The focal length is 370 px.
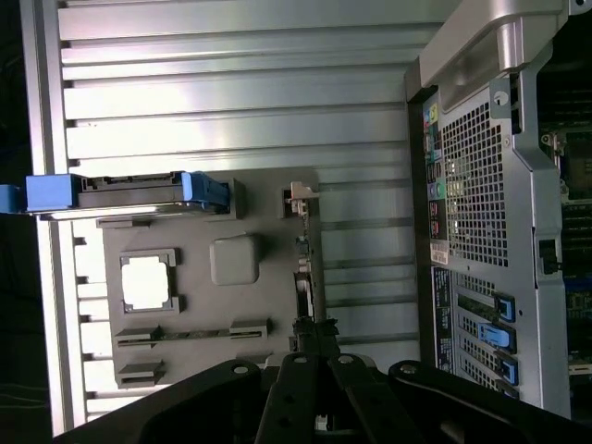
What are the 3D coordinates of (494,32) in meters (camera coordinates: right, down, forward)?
(0.121, -0.118, 0.219)

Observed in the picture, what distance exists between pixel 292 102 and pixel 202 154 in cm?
10.6

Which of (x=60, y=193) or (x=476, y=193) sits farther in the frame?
(x=476, y=193)

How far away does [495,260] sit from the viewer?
0.248m

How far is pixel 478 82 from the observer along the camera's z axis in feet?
0.832

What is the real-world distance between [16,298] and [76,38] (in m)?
1.200

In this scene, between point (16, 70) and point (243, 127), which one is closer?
point (243, 127)

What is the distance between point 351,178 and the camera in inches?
14.57

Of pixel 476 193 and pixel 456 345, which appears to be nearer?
pixel 476 193

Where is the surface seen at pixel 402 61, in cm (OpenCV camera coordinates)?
(10.9, -16.7, 36.6)

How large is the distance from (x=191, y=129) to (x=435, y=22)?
270 mm

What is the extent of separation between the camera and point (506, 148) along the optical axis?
0.735 feet

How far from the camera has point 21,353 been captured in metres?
1.226

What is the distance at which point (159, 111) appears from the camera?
369 mm

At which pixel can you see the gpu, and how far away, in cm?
(305, 268), 29.9 cm

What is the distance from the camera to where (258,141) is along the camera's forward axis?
36.9cm

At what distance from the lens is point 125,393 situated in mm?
375

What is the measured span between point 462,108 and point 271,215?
0.193 m
